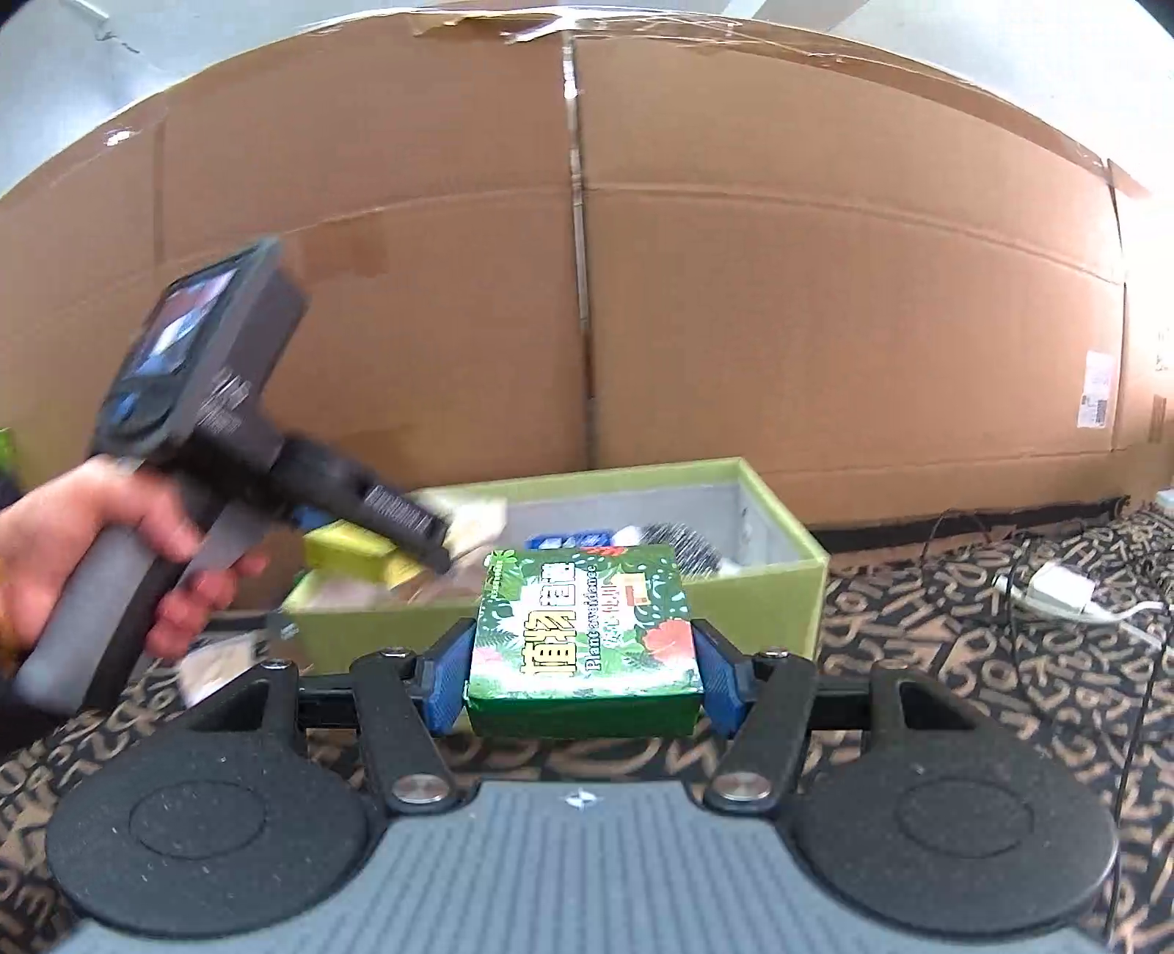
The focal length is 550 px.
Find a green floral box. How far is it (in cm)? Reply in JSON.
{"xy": [585, 637], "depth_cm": 12.5}
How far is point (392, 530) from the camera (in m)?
0.208
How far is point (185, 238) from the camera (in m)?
0.309
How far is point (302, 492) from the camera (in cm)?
17.6
